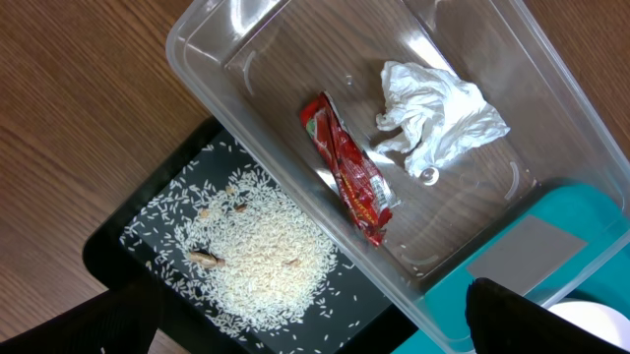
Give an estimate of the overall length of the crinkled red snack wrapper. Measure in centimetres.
13.2 cm

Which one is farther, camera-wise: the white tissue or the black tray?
The black tray

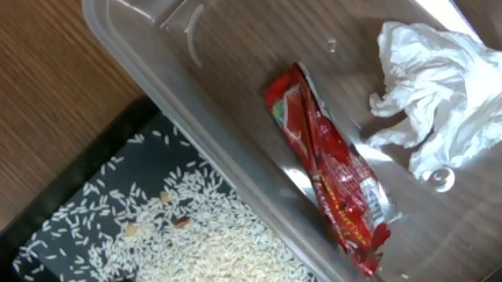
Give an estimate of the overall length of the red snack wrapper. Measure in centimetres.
12.9 cm

